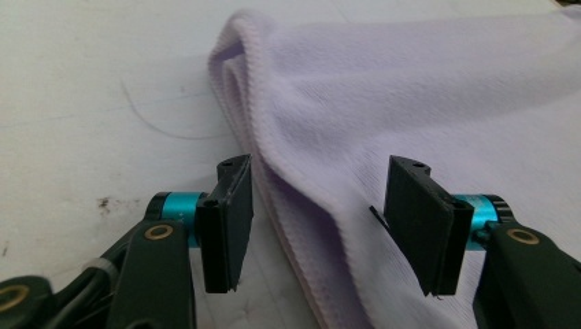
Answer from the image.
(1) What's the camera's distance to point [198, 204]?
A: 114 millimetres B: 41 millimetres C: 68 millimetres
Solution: C
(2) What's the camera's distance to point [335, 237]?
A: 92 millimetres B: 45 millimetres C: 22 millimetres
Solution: A
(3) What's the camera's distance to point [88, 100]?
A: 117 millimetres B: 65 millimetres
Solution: A
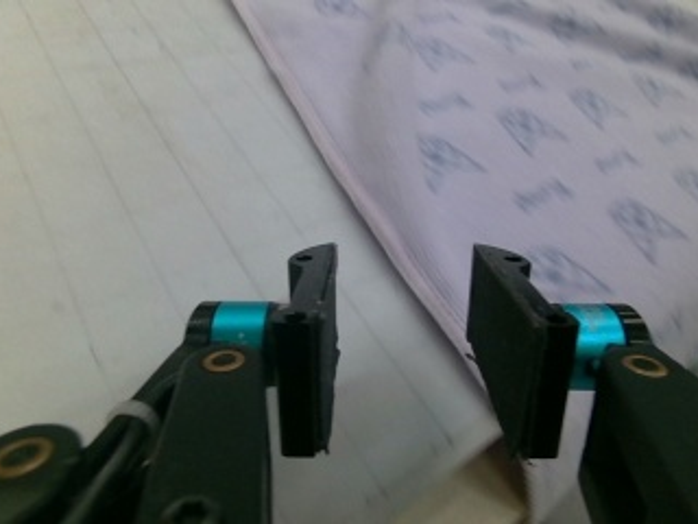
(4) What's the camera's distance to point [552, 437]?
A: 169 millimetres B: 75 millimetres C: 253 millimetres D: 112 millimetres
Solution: B
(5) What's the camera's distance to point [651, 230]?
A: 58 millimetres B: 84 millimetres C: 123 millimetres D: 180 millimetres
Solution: D
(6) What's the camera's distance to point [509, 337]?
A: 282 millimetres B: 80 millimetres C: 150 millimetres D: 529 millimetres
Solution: B
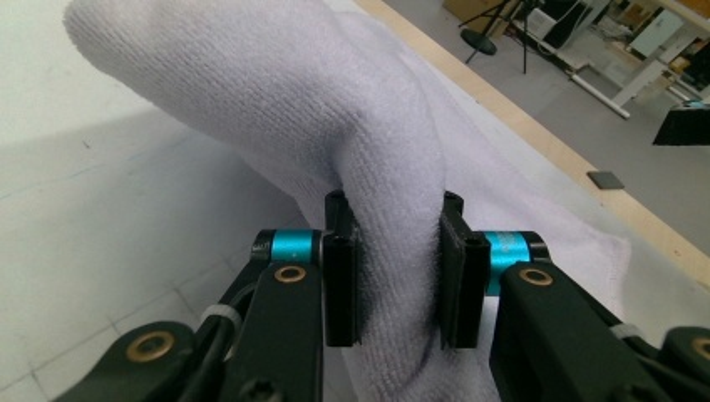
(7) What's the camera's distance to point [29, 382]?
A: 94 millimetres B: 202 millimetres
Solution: A
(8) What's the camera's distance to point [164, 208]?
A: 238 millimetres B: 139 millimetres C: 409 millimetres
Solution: B
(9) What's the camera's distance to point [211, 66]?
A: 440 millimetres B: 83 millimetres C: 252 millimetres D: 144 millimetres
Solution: B
